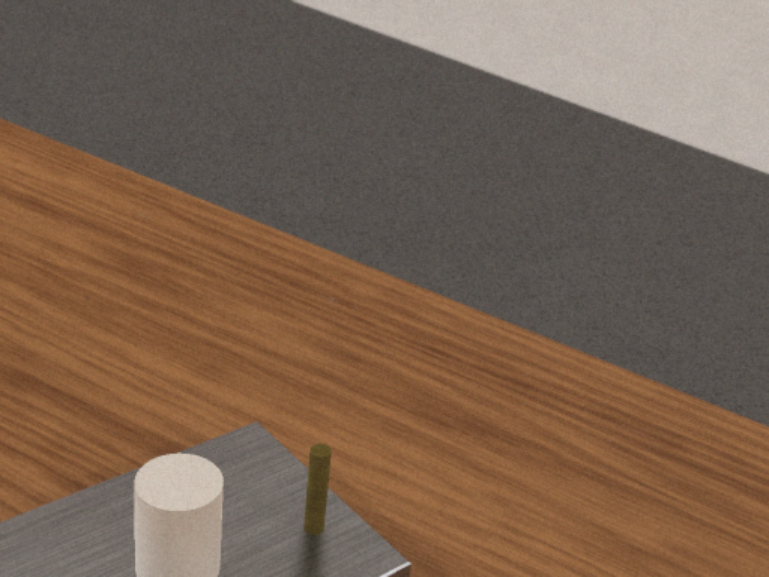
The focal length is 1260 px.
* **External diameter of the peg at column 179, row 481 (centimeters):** 1.7 cm
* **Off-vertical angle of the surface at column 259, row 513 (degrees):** 90°
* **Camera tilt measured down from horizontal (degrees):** 31°
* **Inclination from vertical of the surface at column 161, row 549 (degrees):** 0°
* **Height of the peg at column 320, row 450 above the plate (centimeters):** 2.1 cm
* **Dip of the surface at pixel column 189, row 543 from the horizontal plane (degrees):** 90°
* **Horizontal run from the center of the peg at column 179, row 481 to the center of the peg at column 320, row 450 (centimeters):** 3.1 cm
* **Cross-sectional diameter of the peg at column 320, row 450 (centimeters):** 0.4 cm
